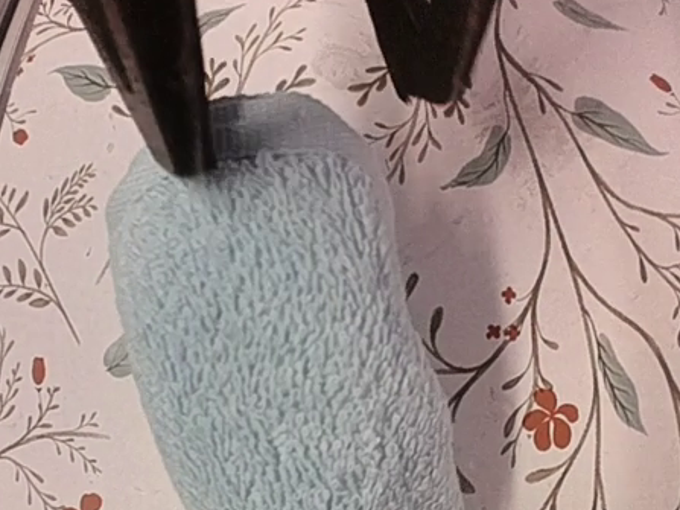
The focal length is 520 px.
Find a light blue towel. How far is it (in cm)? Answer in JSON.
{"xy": [292, 396], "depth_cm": 7.3}
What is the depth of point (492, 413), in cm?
12.2
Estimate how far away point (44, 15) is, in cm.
17.5
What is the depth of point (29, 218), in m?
0.156
